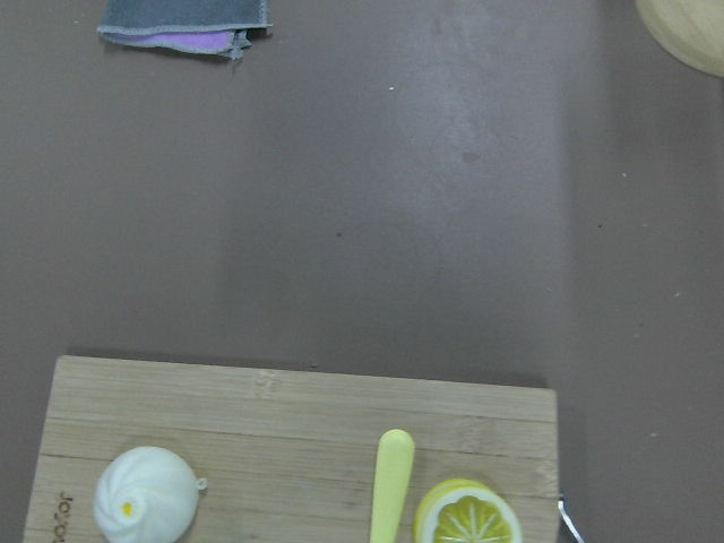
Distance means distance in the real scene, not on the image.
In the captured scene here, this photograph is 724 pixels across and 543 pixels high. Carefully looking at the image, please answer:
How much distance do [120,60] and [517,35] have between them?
31.7cm

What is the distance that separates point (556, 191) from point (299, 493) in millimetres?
271

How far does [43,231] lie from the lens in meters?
0.390

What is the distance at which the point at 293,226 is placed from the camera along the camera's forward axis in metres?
0.383

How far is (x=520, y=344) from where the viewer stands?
0.355 meters

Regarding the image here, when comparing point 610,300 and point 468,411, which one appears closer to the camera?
point 468,411

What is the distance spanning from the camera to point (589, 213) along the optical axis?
0.374 m

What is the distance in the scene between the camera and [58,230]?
0.390 metres

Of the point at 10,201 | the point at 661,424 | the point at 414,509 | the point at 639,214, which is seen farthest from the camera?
the point at 10,201

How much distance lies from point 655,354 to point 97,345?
383 mm

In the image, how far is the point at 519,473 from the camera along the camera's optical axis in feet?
1.052

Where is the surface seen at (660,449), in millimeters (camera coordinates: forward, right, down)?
(335, 191, 116)

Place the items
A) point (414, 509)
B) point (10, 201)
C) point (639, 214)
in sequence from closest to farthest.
point (414, 509)
point (639, 214)
point (10, 201)

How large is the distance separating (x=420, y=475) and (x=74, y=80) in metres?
0.397

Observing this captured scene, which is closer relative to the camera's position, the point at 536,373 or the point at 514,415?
the point at 514,415

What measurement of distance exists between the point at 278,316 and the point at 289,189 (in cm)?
9.5

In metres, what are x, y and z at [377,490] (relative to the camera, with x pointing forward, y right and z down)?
(0.317, 0.008, 0.134)

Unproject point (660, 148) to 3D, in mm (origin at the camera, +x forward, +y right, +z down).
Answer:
(382, 217, -89)

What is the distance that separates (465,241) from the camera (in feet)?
1.226

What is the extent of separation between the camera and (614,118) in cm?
38.9

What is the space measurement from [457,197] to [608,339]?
5.59 inches

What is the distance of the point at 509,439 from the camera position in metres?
0.325

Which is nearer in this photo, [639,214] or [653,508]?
[653,508]
